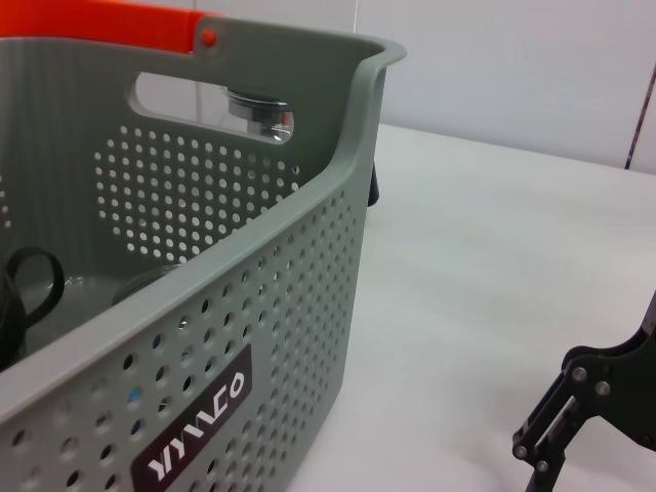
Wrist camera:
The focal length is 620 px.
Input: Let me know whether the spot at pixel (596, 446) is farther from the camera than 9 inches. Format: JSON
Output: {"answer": true}
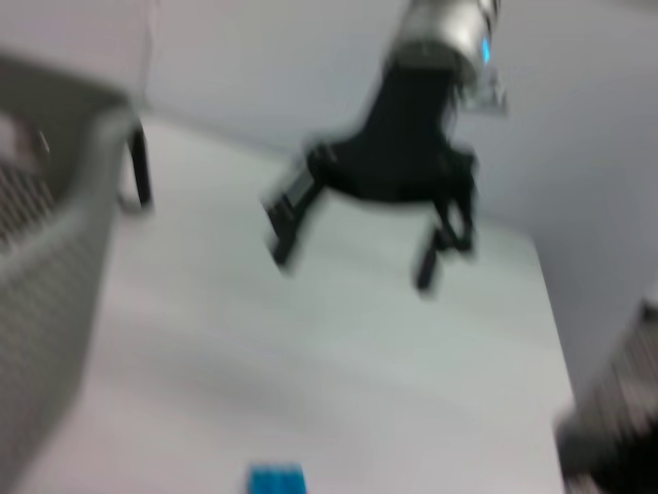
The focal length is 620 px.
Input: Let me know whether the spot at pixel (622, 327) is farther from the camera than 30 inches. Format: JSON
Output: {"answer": true}
